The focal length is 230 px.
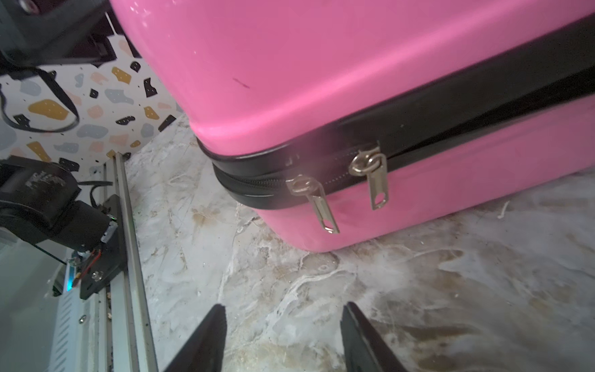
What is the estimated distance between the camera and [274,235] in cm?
25.1

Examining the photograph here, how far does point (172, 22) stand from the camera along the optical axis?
2.82 inches

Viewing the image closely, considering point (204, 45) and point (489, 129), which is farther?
point (489, 129)

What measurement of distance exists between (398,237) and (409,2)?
0.168 meters

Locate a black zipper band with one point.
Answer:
[437,114]

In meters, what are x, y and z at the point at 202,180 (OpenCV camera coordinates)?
(-0.156, -0.008, 0.362)

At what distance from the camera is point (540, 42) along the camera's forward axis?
88 millimetres

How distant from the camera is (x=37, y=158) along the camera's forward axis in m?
0.497

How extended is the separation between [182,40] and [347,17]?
5.6 centimetres

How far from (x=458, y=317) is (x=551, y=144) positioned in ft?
0.369

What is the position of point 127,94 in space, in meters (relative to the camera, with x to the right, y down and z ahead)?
(-0.435, -0.217, 0.551)

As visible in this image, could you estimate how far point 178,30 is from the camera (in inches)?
2.88

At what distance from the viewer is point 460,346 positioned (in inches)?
5.92

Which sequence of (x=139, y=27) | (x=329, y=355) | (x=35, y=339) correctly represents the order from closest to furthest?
(x=139, y=27), (x=329, y=355), (x=35, y=339)

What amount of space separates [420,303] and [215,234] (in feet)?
0.744

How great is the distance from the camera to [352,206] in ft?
0.480

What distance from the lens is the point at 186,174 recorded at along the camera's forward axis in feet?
1.288

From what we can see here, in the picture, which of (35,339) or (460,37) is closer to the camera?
(460,37)
